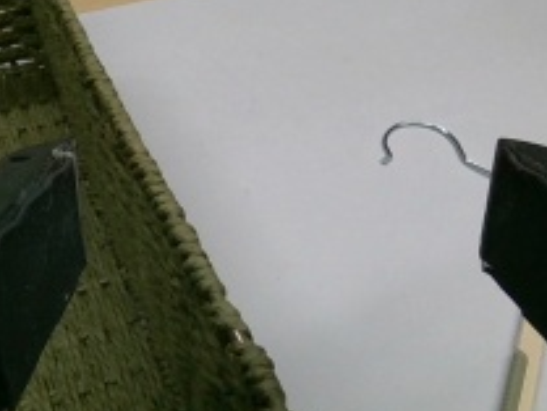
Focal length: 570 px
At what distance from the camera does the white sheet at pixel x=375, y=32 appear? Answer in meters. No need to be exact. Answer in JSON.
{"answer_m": 0.44}
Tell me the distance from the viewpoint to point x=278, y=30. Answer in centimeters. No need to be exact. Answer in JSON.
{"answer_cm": 44}
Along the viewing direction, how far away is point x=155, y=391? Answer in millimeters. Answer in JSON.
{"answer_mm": 234}
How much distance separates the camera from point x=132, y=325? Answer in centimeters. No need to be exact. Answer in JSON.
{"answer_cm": 25}
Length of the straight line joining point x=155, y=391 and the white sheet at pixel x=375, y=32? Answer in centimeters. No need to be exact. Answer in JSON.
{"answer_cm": 32}
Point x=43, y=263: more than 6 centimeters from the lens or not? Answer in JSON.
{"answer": true}
